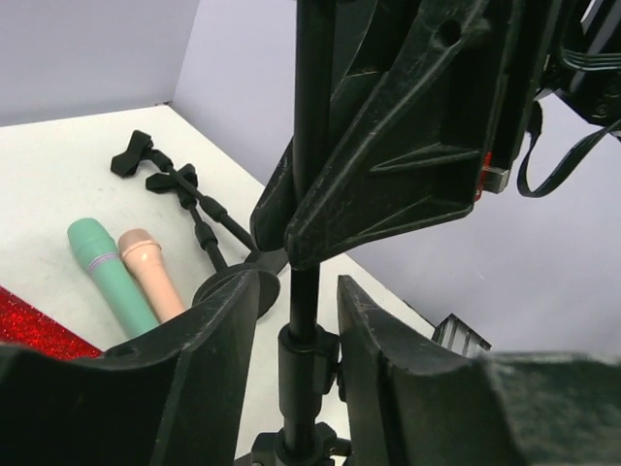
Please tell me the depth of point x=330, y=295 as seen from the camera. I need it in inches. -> 24.4 inches
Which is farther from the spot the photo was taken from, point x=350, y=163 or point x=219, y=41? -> point x=219, y=41
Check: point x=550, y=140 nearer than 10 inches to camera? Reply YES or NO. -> NO
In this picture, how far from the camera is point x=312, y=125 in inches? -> 4.2 inches
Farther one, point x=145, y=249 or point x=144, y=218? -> point x=144, y=218
